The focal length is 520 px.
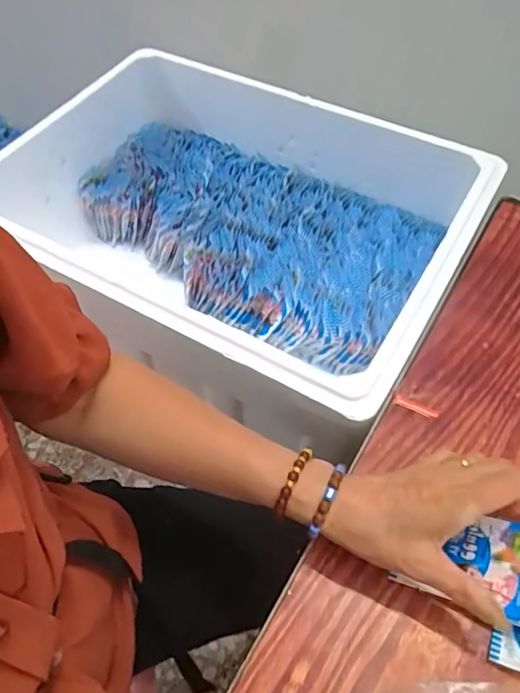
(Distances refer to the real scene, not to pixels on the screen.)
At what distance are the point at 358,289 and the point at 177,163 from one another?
1.188 ft

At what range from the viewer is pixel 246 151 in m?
0.839

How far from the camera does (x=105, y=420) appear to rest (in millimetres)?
387

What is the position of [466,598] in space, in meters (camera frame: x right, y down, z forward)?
(0.131, 0.161, 0.330)

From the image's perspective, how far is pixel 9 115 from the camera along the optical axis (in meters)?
1.050

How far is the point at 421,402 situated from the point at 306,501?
174 millimetres

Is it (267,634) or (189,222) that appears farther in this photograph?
(189,222)

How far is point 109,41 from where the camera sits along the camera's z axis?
87.8cm

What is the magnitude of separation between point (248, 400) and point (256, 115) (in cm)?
46.9

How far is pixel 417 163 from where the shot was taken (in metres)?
0.686

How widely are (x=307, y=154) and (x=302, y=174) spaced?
1.35 inches

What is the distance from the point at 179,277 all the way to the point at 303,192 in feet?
0.753

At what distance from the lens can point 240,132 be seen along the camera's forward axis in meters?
0.824

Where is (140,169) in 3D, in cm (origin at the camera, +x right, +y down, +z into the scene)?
(-18.7, -27.5, 82.7)

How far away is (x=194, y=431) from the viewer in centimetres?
38.2

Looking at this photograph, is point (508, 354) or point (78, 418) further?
point (508, 354)

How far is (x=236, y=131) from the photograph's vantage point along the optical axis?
2.712 ft

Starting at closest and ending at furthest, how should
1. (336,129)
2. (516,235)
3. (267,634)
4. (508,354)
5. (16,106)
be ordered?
(267,634) < (508,354) < (516,235) < (336,129) < (16,106)

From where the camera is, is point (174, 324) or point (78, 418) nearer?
point (78, 418)

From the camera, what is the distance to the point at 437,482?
356mm

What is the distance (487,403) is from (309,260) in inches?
12.95

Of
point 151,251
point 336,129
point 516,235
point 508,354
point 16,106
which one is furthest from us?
point 16,106

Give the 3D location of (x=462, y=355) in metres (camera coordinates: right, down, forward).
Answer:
(0.192, 0.008, 0.500)
